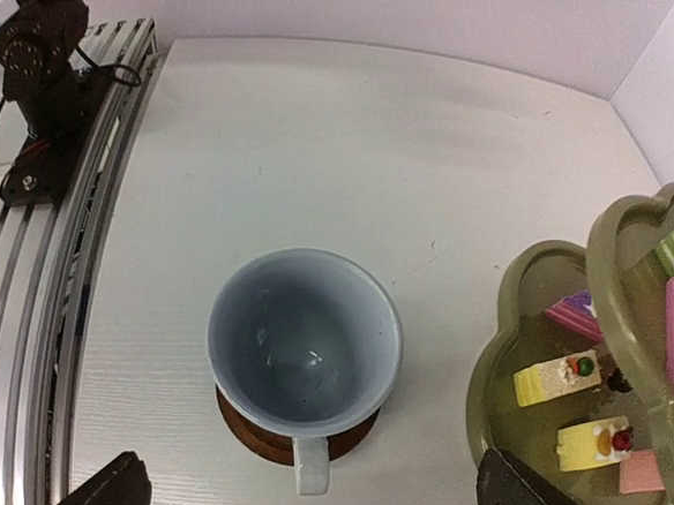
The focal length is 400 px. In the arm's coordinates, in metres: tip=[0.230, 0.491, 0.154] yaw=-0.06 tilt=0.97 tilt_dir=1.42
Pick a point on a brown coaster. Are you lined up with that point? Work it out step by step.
Brown coaster: at (271, 446)
Where the gripper would land if lowered vertically: (284, 478)
Gap right in the picture ~ -0.008 m
Gap up in the picture ~ 0.020 m
Picture right, in the arm's axes = (cos(yaw), sin(yaw)) = (cos(-0.06), sin(-0.06)) = (0.998, -0.060)
Picture up, in the arm's axes = (-sin(yaw), cos(yaw)) = (0.060, 0.998)
Move = gap right * picture right + gap up * picture up = -0.008 * (0.998, -0.060) + 0.020 * (0.060, 0.998) = (-0.007, 0.020) m
New position = tip + move = (0.230, 0.491) + (-0.007, 0.020) = (0.223, 0.511) m
Length of the move = sqrt((-0.007)**2 + 0.020**2) = 0.021 m
Lined up (within 0.02 m)? 0.021 >= 0.02, so no
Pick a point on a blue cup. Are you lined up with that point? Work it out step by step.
Blue cup: at (305, 328)
Where the gripper would land if lowered vertically: (284, 478)
Gap right in the picture ~ 0.010 m
Gap up in the picture ~ 0.086 m
Picture right, in the arm's axes = (cos(yaw), sin(yaw)) = (cos(-0.06), sin(-0.06)) = (0.998, -0.060)
Picture up, in the arm's axes = (-sin(yaw), cos(yaw)) = (0.060, 0.998)
Move = gap right * picture right + gap up * picture up = 0.010 * (0.998, -0.060) + 0.086 * (0.060, 0.998) = (0.015, 0.085) m
New position = tip + move = (0.230, 0.491) + (0.015, 0.085) = (0.245, 0.576) m
Length of the move = sqrt(0.015**2 + 0.085**2) = 0.086 m
Lined up (within 0.02 m)? 0.086 >= 0.02, so no
